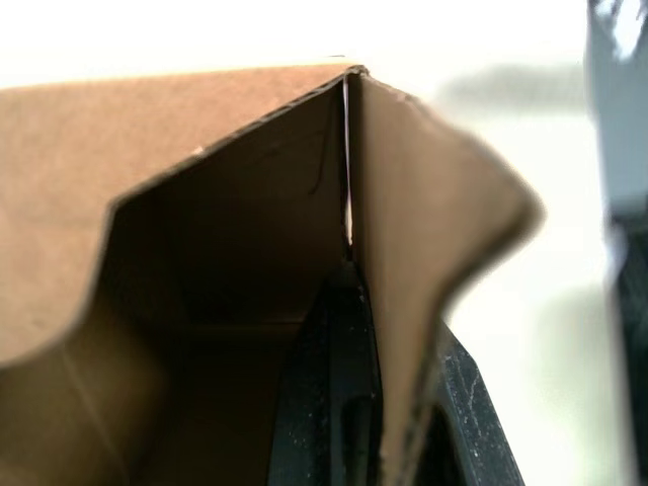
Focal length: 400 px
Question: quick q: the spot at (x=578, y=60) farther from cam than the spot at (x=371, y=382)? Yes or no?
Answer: yes

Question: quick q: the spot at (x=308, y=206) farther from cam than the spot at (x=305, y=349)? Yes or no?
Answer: yes

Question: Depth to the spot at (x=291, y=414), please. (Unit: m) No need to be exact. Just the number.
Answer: 0.06

